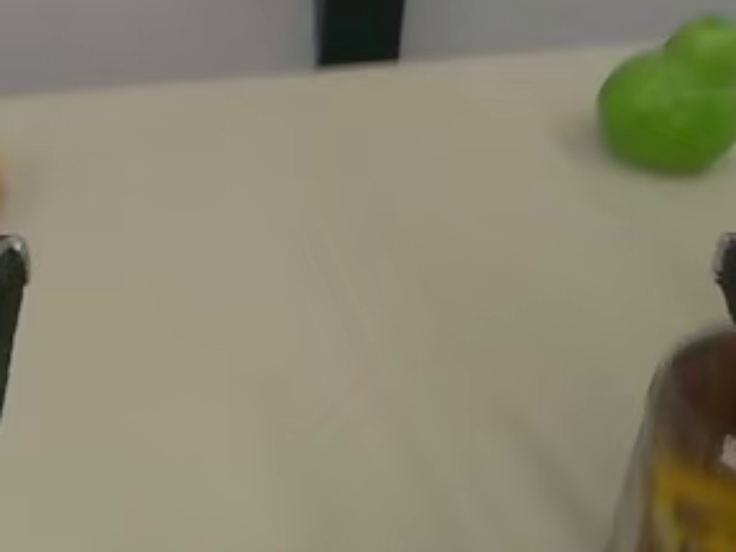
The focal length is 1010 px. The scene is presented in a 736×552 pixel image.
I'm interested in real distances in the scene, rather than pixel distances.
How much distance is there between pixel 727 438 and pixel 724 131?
0.356m

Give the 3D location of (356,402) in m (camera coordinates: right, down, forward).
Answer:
(-0.005, 0.047, 0.388)

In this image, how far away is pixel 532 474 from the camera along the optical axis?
36.6 cm

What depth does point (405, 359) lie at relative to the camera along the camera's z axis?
0.410 meters

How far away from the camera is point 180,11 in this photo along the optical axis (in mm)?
755

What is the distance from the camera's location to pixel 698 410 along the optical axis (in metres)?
0.227

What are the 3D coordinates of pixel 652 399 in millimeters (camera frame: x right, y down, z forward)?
(64, 27, 236)

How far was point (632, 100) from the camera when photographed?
54.2cm

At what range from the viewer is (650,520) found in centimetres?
23.9

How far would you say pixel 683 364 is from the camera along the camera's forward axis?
0.236 metres

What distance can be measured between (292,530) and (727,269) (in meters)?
0.251

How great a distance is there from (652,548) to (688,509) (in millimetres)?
18

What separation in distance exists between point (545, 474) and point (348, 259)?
0.142 meters

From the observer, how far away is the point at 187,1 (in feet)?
2.470

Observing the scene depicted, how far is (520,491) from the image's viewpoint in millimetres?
359

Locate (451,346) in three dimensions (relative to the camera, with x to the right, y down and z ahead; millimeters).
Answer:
(33, 28, 420)
